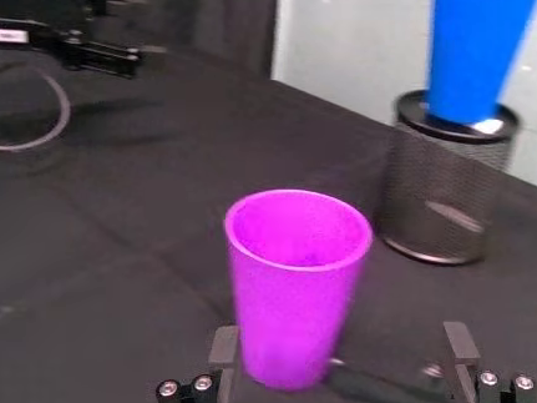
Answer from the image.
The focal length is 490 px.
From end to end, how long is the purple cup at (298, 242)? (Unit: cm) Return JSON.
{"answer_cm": 9.6}
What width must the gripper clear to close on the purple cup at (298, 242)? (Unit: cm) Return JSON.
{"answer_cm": 5.5}
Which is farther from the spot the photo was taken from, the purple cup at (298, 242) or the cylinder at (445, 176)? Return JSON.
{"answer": "cylinder"}
